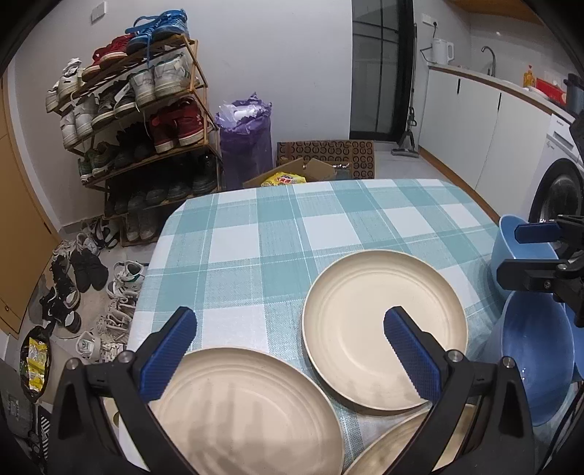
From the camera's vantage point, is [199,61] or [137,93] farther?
[199,61]

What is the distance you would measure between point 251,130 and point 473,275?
667mm

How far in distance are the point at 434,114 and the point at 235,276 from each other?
1953 millimetres

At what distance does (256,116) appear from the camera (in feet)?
1.99

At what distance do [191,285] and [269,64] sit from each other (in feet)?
3.02

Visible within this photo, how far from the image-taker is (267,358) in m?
0.19

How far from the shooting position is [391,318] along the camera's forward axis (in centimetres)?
10.1

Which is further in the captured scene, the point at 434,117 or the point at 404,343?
the point at 434,117

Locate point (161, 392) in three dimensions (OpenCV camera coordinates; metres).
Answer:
(-0.050, 0.058, 0.062)

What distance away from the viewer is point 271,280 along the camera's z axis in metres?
0.28

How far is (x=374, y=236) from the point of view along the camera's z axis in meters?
0.34

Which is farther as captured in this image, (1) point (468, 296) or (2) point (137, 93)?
(2) point (137, 93)

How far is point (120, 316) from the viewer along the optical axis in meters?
0.56

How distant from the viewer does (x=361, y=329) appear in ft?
0.76

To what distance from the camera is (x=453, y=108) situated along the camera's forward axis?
1094 mm

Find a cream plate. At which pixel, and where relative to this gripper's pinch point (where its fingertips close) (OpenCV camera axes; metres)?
[249,412], offset (-0.039, 0.125, 0.034)

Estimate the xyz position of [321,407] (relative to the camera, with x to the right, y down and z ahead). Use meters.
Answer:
(0.027, 0.146, 0.158)

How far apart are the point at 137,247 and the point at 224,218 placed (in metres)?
0.90
